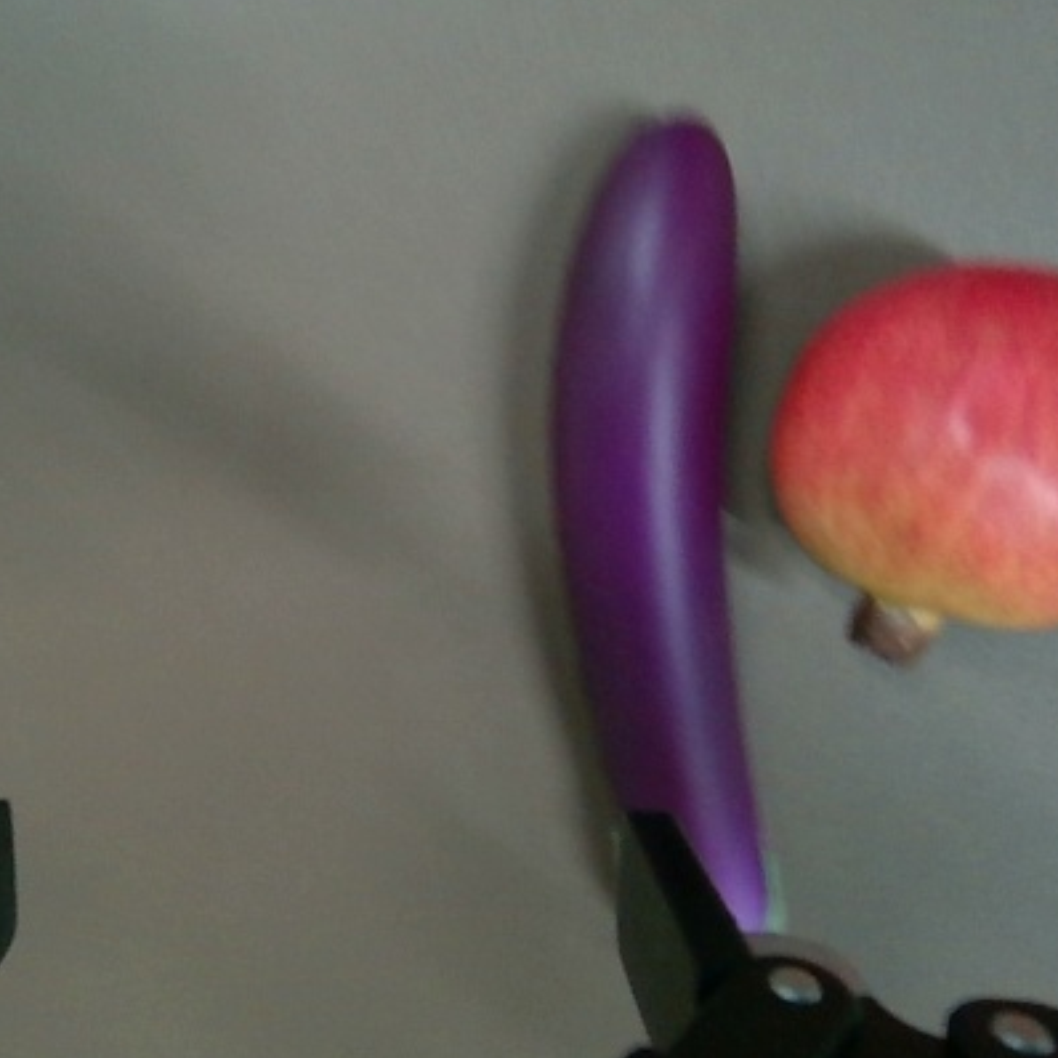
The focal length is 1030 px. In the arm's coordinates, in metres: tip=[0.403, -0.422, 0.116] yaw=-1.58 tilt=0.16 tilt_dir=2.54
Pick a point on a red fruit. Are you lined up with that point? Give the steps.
Red fruit: pixel (979, 439)
Going straight down, the gripper lands at: (383, 614)
Error right in the picture ≈ 0.118 m
Error up in the picture ≈ 0.059 m
Picture right, in the arm's axes = (cos(yaw), sin(yaw)) = (cos(-1.58), sin(-1.58)) = (-0.009, -1.000)
Picture up, in the arm's axes = (-sin(yaw), cos(yaw)) = (1.000, -0.009)
Move = error right × picture right + error up × picture up = 0.118 × (-0.009, -1.000) + 0.059 × (1.000, -0.009) = (0.058, -0.119) m
Goal = tip + move = (0.403, -0.422) + (0.058, -0.119) = (0.461, -0.541) m
Length of the move = √(0.058² + (-0.119)²) = 0.132 m
Lined up (within 0.02 m)? 0.132 ≥ 0.02, so no
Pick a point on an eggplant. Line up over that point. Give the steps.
Eggplant: pixel (649, 288)
Going straight down, the gripper lands at: (383, 614)
Error right in the picture ≈ 0.061 m
Error up in the picture ≈ 0.087 m
Picture right, in the arm's axes = (cos(yaw), sin(yaw)) = (cos(-1.58), sin(-1.58)) = (-0.009, -1.000)
Picture up, in the arm's axes = (-sin(yaw), cos(yaw)) = (1.000, -0.009)
Move = error right × picture right + error up × picture up = 0.061 × (-0.009, -1.000) + 0.087 × (1.000, -0.009) = (0.086, -0.062) m
Goal = tip + move = (0.403, -0.422) + (0.086, -0.062) = (0.489, -0.484) m
Length of the move = √(0.086² + (-0.062)²) = 0.106 m
Lined up before the move (within 0.02 m)? 0.106 ≥ 0.02, so no
